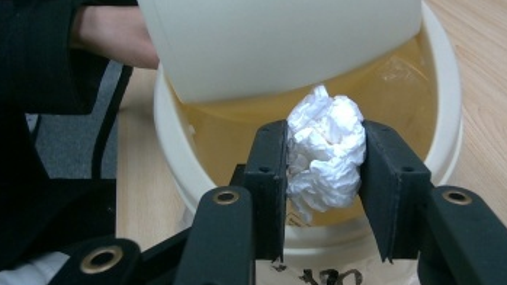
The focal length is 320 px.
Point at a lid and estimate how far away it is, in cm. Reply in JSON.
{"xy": [269, 21], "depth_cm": 9.7}
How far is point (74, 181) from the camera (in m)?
0.344
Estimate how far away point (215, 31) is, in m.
0.097
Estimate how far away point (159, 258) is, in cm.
6.4
